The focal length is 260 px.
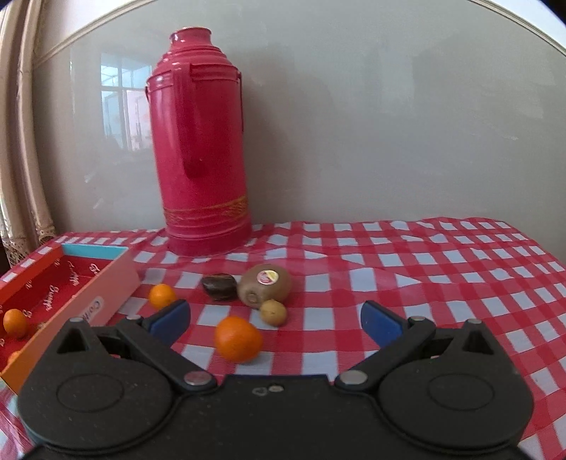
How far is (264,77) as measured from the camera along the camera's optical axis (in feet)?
1.365

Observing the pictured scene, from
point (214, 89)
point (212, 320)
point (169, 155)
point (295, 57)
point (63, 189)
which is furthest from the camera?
point (63, 189)

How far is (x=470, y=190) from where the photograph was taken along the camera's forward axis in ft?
1.476

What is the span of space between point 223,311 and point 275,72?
410mm

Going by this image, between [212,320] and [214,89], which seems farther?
[214,89]

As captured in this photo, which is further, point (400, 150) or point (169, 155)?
point (400, 150)

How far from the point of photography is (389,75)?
38.8 centimetres

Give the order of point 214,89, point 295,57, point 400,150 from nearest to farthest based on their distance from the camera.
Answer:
point 214,89 < point 295,57 < point 400,150

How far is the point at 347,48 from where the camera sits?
37.6 centimetres

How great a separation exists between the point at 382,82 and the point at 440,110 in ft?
0.434

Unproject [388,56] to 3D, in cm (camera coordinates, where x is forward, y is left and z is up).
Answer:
(37.2, -21.0, 34.3)

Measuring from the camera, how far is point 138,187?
0.524 meters

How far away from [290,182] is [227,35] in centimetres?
32.4

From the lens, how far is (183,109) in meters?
0.281

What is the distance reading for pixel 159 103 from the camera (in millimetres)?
311

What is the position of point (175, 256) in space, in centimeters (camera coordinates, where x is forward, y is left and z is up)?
(39.4, 15.7, -2.5)

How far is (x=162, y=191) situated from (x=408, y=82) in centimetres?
48.3

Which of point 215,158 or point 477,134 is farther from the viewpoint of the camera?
point 477,134

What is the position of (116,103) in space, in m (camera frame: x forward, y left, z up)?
(0.450, 0.356, 0.305)

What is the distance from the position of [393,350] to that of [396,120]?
479 millimetres

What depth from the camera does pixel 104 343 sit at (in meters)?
0.073

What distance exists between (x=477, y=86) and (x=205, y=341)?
2.169 ft

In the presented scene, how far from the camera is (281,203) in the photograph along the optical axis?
509 mm
